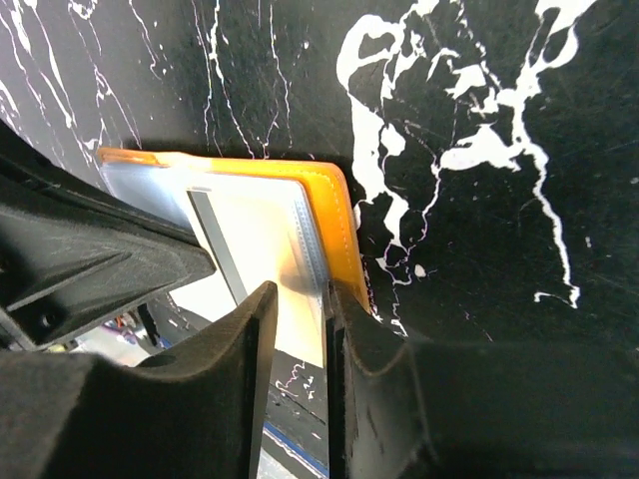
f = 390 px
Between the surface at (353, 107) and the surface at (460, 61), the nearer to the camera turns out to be the surface at (460, 61).
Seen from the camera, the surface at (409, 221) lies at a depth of 11.9 cm.
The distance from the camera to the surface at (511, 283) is 10.8 cm.
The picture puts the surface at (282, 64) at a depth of 11.7 cm.
